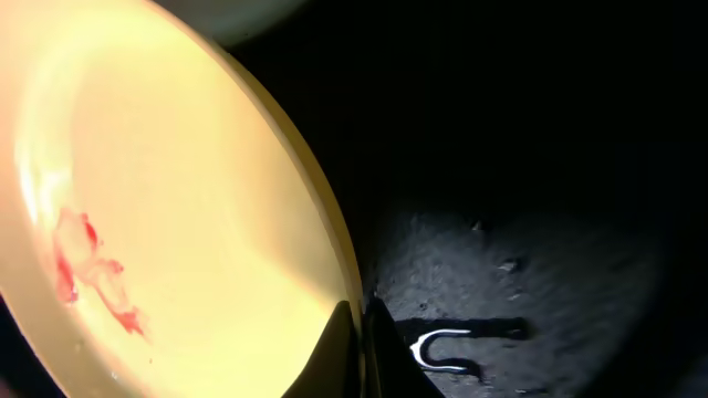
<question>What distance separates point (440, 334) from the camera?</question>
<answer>138mm</answer>
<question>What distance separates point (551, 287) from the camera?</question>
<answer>123mm</answer>
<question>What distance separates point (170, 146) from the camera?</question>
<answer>104mm</answer>
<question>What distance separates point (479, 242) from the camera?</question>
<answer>127mm</answer>
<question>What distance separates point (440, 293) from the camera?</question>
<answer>135mm</answer>
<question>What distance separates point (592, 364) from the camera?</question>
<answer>124mm</answer>
